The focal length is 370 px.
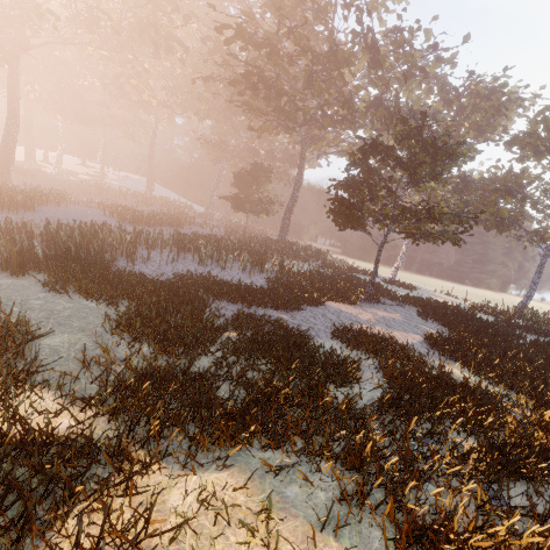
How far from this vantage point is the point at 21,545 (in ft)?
9.72

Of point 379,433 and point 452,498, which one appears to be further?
point 379,433

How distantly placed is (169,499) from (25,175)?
5359cm

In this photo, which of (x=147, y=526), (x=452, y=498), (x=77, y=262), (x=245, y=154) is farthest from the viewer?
(x=245, y=154)

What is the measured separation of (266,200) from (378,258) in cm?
2124

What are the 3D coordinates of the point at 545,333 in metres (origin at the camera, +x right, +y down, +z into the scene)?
(14.58, 3.21, 19.83)

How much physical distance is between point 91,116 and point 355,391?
61.2 meters

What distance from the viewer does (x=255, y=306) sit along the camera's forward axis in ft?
44.6

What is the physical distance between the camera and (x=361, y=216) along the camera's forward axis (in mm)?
17501

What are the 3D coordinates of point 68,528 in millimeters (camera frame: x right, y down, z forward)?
(-2098, 2580, 3562)

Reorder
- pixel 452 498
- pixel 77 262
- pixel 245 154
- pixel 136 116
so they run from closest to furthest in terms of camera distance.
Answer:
pixel 452 498 < pixel 77 262 < pixel 245 154 < pixel 136 116

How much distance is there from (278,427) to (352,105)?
26992 mm

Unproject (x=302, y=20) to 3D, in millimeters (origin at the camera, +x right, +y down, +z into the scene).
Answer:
(2245, -20163, 31663)

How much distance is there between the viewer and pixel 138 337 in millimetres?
8369

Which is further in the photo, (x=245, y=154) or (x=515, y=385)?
(x=245, y=154)

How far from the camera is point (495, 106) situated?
34276mm

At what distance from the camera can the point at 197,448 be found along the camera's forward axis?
4741mm

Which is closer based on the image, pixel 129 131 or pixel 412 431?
pixel 412 431

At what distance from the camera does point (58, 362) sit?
6765 mm

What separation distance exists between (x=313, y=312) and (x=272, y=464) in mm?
9628

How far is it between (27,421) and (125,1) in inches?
1691

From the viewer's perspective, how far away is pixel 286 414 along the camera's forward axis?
617 cm

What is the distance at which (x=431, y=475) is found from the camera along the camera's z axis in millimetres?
5125
